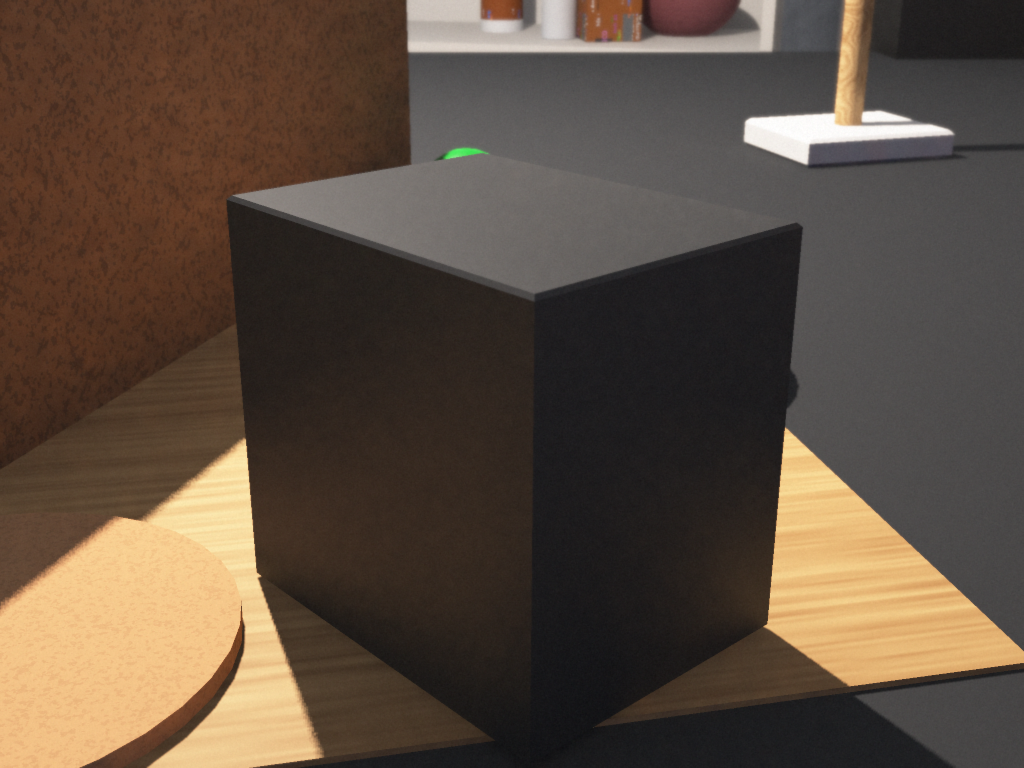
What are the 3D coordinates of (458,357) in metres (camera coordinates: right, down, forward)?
(-0.008, -0.004, 0.193)

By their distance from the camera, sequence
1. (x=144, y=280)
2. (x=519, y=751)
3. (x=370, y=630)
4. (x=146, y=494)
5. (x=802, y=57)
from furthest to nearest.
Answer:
(x=802, y=57)
(x=144, y=280)
(x=146, y=494)
(x=370, y=630)
(x=519, y=751)

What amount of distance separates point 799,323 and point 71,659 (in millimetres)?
272

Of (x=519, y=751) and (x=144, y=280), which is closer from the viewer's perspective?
(x=519, y=751)

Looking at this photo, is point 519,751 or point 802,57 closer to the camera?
point 519,751

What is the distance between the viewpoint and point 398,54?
1.723 ft

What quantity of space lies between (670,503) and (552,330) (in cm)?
4.7

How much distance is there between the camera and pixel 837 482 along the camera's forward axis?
1.005ft

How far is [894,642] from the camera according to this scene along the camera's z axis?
24.1 cm

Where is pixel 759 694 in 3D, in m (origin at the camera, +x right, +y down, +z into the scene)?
(0.044, 0.056, 0.225)

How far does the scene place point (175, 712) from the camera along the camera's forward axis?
214 millimetres

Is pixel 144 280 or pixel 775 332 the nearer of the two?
pixel 775 332

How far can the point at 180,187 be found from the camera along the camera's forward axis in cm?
37.6

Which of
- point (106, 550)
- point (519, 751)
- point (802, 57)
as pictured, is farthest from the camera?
point (802, 57)

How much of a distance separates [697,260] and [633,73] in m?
0.837

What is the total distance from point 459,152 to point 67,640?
0.989 ft

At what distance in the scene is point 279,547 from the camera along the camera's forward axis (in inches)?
9.96

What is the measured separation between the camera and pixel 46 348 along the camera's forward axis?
0.324 meters

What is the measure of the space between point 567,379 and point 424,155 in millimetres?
522

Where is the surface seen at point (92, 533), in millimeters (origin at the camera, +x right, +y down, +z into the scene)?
(-91, 32, 273)

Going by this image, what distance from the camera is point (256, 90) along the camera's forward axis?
0.414 meters

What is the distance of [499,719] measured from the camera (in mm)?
209

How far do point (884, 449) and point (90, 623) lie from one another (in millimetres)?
200
